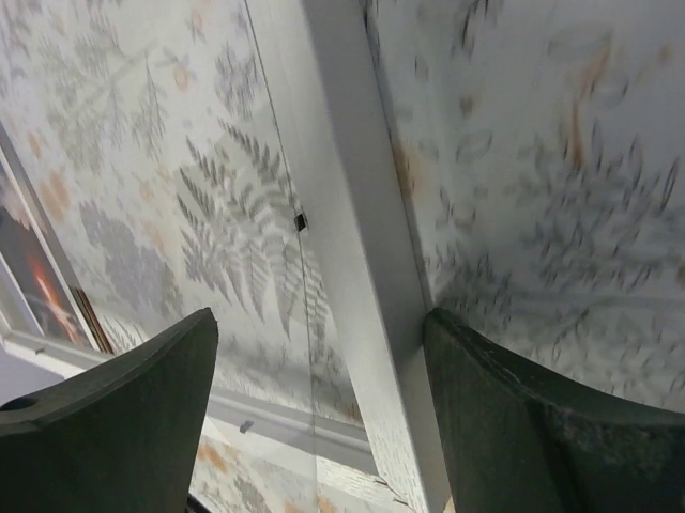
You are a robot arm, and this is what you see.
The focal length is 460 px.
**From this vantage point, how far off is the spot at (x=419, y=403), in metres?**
about 0.154 m

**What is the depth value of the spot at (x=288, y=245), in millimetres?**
about 187 mm

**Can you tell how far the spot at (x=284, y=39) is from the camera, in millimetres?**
about 118 mm

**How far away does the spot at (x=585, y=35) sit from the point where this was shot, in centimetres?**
about 9.4 cm

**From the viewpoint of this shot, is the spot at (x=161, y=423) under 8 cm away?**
nope

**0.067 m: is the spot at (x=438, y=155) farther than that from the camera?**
yep

